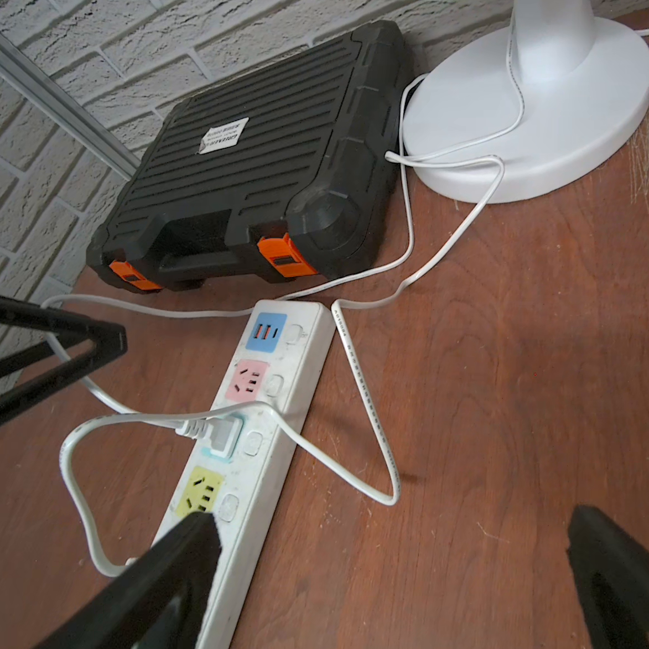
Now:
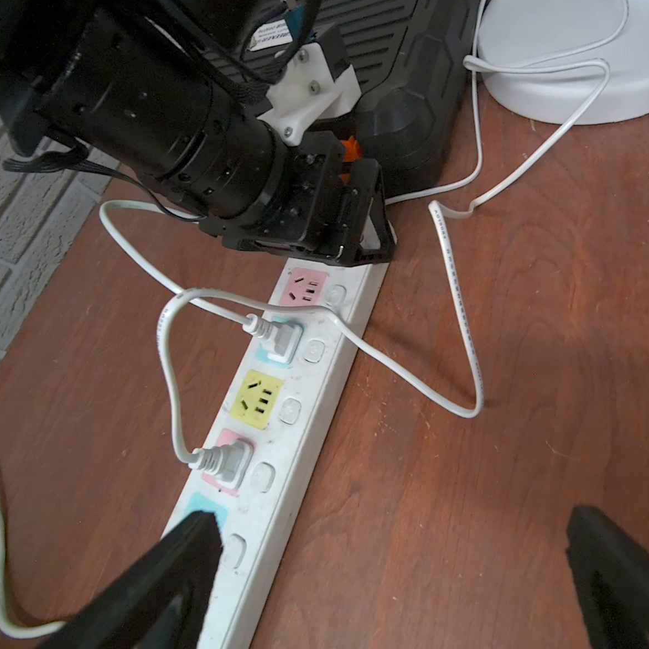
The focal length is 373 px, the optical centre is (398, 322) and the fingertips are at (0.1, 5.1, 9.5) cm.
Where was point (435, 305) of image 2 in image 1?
[373, 386]
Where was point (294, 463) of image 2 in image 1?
[230, 563]
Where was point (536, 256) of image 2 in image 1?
[463, 332]
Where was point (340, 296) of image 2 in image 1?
[277, 386]
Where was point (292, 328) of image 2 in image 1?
[232, 422]
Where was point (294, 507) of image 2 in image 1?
[233, 610]
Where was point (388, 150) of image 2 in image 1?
[319, 245]
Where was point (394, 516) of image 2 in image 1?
[339, 615]
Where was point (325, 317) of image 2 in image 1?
[262, 409]
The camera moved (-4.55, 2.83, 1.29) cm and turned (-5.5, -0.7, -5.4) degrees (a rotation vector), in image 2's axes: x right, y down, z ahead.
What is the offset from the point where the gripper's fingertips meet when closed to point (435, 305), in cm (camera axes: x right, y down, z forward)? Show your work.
In image 1: (373, 386)
Lens distortion: small
Corrected for the turn = (373, 386) rotated by (5.5, 0.7, 5.4) degrees = (374, 347)
Disparity in x = 374 - 435 = -61 px
Pixels from centre = 374 - 398 = -24 px
Depth = (focal length · move right - pixels from centre · move ahead) / disparity = (373 · (-4.55) - (-24) · 1.29) / (-61) = (-1697.15 - (-30.96)) / (-61) = -1666.19 / (-61) = 27.3 cm
Right of the camera = (x - centre x) · depth / focal length = (435 - 398) · 27.3 / 373 = 2.7 cm
Down from the camera = (y - centre y) · depth / focal length = (305 - 322) · 27.3 / 373 = -1.2 cm
Offset = (right, down, depth) - fingertips = (2.7, -1.2, 27.3) - (0.1, 5.1, 9.5) = (2.6, -6.3, 17.8) cm
Would the fingertips close on that exact spot? no
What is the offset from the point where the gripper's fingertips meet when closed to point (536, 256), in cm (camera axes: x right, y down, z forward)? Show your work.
In image 1: (463, 332)
Lens distortion: small
Corrected for the turn = (463, 332) rotated by (5.5, 0.7, 5.4) degrees = (468, 303)
Disparity in x = 468 - 536 = -68 px
Pixels from centre = 468 - 398 = 70 px
Depth = (focal length · move right - pixels from centre · move ahead) / disparity = (373 · (-4.55) - 70 · 1.29) / (-68) = (-1697.15 - 90.3) / (-68) = -1787.45 / (-68) = 26.3 cm
Right of the camera ≈ 9.7 cm
Down from the camera ≈ -4.3 cm
Offset = (right, down, depth) - fingertips = (9.7, -4.3, 26.3) - (0.1, 5.1, 9.5) = (9.6, -9.4, 16.8) cm
Would the fingertips close on that exact spot? no
